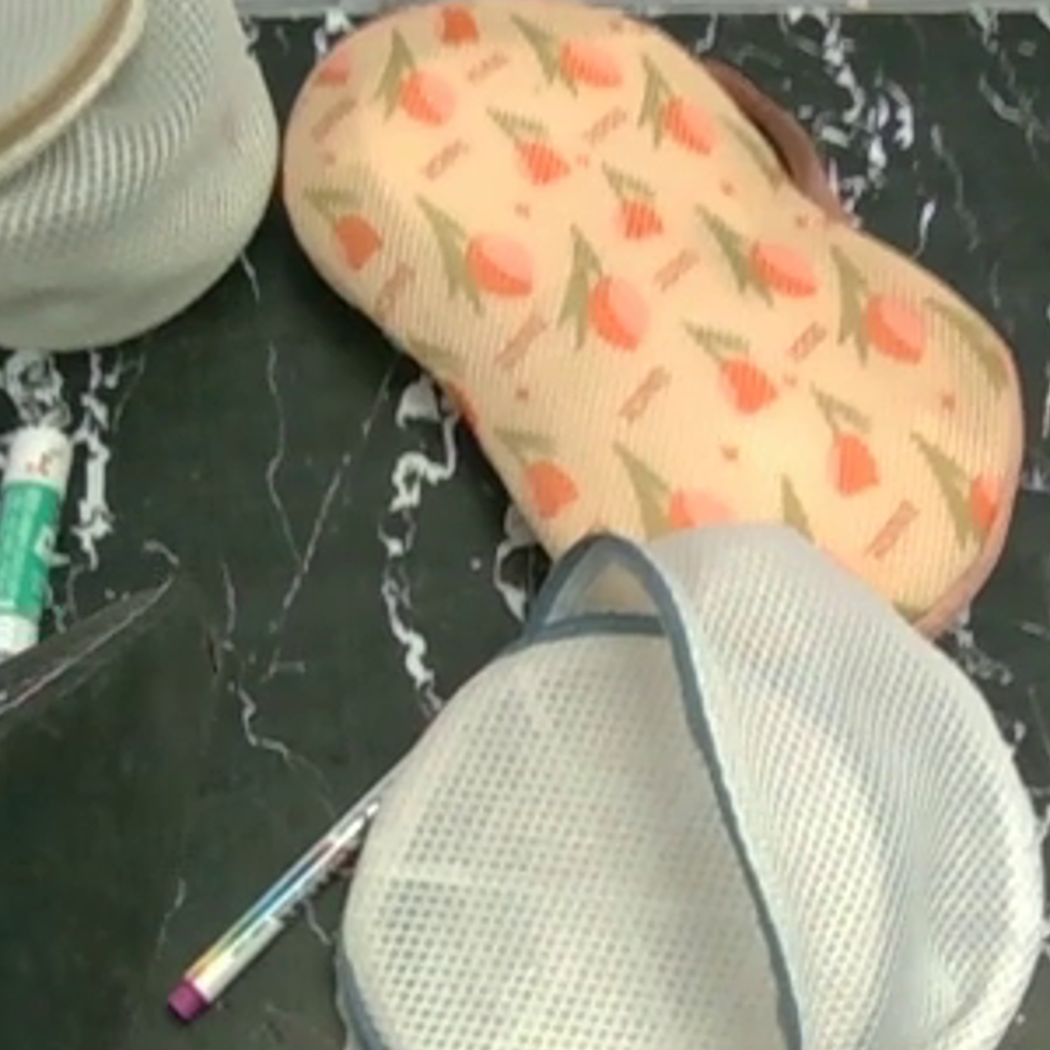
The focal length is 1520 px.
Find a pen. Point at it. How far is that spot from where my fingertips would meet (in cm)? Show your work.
Where the fingertips would meet: pixel (653, 643), depth ≈ 14.9 cm
Pen: pixel (267, 908), depth ≈ 44.3 cm
Forward = object depth − fingertip depth = 44.3 − 14.9 = 29.4 cm
Right of the fingertips ≈ -11.7 cm
Down from the fingertips ≈ 11.5 cm
Total distance = √(forward² + right² + down²) = √(29.4² + (-11.7)² + 11.5²) = 33.7 cm
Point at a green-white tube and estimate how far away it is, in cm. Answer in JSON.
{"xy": [22, 544], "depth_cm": 47.8}
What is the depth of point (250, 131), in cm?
55.1
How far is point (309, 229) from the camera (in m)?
0.544
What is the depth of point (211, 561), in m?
0.504
